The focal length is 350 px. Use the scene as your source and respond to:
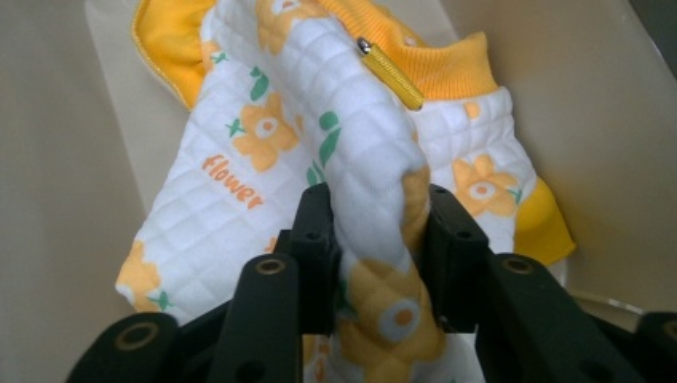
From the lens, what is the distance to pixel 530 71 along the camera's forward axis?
13.2 centimetres

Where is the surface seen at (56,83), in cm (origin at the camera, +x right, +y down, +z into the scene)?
(-11.7, -4.5, 14.2)

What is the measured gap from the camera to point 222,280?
96mm

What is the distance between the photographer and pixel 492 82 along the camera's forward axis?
14.0cm

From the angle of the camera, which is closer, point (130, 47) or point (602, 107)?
point (602, 107)

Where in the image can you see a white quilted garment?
(320, 136)

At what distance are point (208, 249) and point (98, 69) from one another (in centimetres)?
13.3

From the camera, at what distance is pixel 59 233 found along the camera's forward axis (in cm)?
11.5

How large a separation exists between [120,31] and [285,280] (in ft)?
0.607

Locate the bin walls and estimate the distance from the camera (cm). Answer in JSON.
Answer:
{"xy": [575, 120], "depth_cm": 12.1}

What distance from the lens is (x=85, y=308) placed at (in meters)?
0.112

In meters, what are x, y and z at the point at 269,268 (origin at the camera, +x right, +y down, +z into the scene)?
(-0.014, 0.016, 0.071)

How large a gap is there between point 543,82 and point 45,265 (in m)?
0.180

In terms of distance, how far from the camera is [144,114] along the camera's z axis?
0.174 metres

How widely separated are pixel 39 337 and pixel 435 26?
0.198 meters

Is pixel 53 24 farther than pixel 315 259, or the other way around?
pixel 53 24

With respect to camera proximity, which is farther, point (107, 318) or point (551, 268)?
point (551, 268)

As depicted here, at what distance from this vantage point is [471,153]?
133 millimetres

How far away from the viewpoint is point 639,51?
9.3 centimetres
